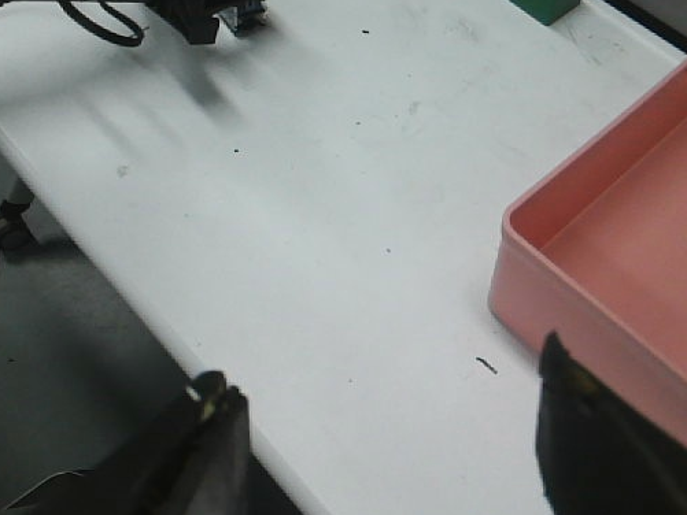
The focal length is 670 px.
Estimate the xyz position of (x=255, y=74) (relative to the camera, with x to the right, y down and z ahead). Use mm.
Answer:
(-70, -147, 541)

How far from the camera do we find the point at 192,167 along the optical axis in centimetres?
49.4

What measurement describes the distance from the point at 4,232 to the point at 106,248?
3.230ft

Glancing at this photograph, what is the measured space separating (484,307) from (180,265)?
20.4cm

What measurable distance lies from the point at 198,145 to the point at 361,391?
0.22 meters

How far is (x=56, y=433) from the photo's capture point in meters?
1.17

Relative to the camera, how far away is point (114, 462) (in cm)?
8.6

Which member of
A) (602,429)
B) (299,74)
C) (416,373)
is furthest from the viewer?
(299,74)

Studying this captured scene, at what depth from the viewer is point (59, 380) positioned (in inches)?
48.05

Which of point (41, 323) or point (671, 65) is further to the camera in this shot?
point (41, 323)

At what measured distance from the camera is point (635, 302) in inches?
17.48

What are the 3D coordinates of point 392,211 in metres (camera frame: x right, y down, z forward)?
(0.035, -0.033, 0.482)

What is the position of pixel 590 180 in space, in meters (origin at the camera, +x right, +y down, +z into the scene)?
(0.161, -0.051, 0.433)

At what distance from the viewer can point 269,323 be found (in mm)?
436

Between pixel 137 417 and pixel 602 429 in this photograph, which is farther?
pixel 137 417

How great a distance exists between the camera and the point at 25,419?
1185 millimetres

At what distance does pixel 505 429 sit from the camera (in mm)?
407

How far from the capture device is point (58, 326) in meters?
1.27

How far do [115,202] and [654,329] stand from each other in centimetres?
37.3

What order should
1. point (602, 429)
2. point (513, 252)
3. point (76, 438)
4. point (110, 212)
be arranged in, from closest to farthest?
point (602, 429) → point (513, 252) → point (110, 212) → point (76, 438)

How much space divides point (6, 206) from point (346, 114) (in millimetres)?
1011

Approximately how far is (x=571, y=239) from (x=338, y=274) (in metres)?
0.17
